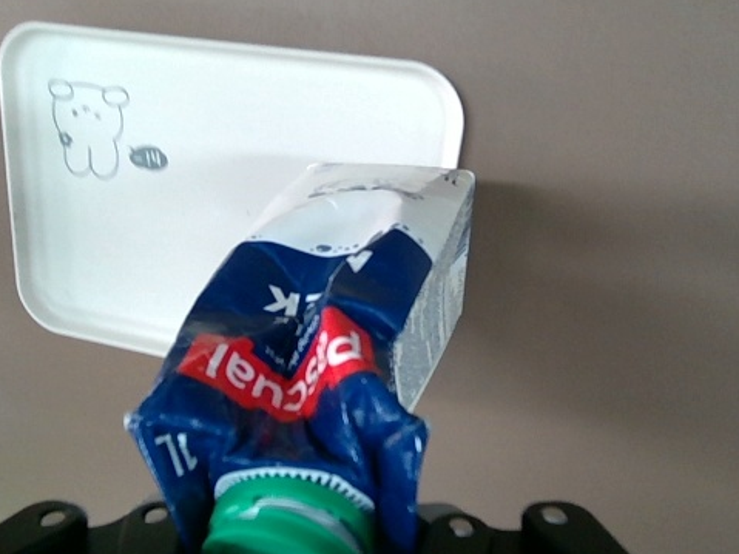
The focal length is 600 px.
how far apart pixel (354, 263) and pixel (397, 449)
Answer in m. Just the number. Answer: 0.050
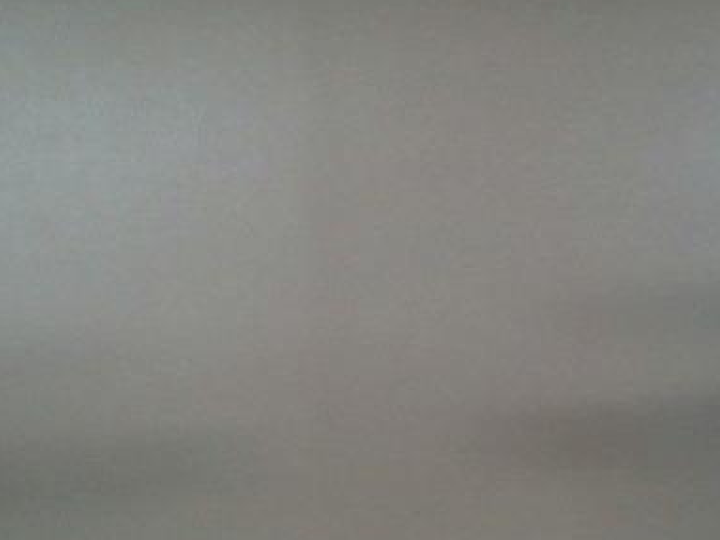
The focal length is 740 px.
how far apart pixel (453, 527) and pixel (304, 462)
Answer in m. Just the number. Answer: 0.105
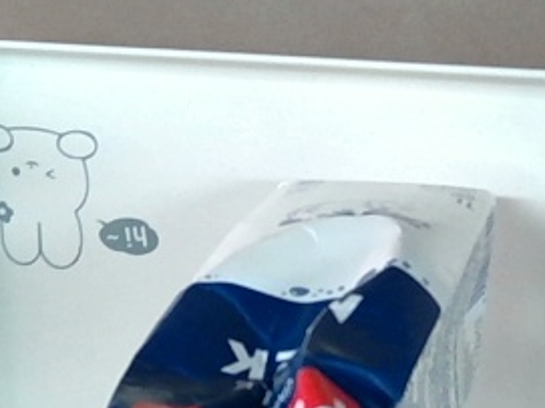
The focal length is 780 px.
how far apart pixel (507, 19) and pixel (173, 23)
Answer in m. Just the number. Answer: 0.132
